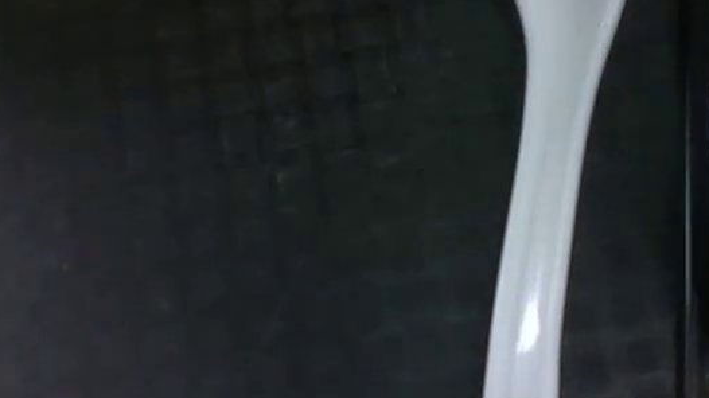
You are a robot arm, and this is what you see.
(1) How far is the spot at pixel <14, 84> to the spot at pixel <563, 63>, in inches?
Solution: A straight line from the spot at pixel <14, 84> to the spot at pixel <563, 63> would be 4.8 inches long.
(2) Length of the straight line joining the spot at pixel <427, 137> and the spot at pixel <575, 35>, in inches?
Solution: The distance from the spot at pixel <427, 137> to the spot at pixel <575, 35> is 1.5 inches.
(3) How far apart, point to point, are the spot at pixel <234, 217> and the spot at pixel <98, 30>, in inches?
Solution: The spot at pixel <234, 217> and the spot at pixel <98, 30> sit about 2.3 inches from each other.
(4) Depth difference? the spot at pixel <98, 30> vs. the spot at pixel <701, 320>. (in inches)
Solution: The additional distance from the camera to the spot at pixel <98, 30>, beyond the spot at pixel <701, 320>, is 1.8 inches.
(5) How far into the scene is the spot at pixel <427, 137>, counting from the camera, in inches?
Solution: The image puts the spot at pixel <427, 137> at a depth of 10.4 inches.
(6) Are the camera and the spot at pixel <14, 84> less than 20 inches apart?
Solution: yes
